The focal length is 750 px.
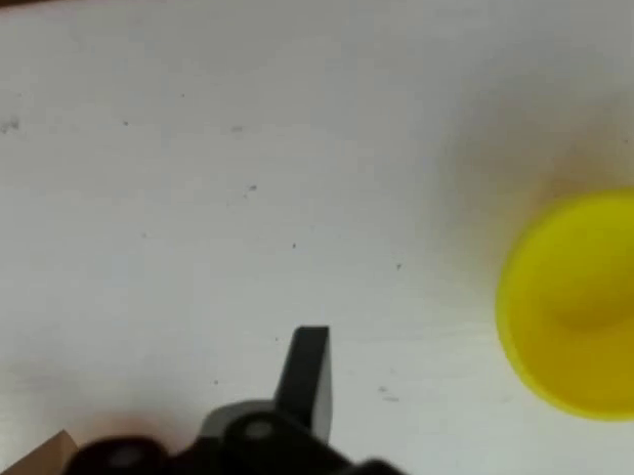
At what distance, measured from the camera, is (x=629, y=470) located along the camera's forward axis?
0.215 metres

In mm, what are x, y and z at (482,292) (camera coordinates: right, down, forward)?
(48, 16, 211)

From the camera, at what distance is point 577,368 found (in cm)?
19.1

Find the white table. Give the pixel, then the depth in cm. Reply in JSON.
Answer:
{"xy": [73, 186], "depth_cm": 22.6}

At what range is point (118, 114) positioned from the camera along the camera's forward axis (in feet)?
0.718

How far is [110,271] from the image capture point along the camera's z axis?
9.03 inches

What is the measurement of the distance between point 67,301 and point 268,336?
0.202ft

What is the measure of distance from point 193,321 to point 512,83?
0.115 metres

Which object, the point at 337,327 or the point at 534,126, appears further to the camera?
the point at 337,327

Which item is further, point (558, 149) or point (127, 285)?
point (127, 285)

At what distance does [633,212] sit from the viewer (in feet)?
0.583

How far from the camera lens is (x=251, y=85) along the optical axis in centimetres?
21.1

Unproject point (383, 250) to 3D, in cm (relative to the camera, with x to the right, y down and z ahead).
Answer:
(1.9, 0.4, 21.4)

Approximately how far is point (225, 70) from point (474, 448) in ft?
0.432

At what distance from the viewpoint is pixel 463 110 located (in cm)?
20.2

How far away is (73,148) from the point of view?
0.223 metres

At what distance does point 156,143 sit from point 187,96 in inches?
0.65
